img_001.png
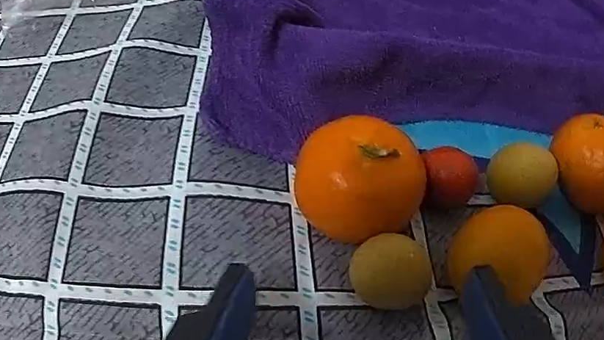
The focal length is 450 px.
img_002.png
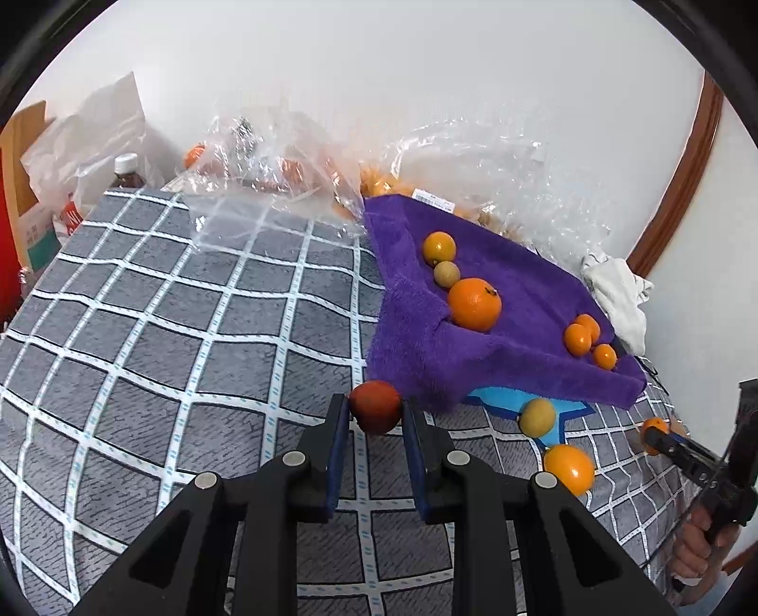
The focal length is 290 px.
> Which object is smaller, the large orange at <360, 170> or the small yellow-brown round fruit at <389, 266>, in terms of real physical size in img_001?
the small yellow-brown round fruit
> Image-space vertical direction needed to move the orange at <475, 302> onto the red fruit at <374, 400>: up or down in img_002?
down
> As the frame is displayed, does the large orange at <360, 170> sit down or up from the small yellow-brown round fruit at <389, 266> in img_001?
up
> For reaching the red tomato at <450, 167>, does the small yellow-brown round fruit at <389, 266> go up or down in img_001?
up
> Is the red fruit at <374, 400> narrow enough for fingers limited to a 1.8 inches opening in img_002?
yep
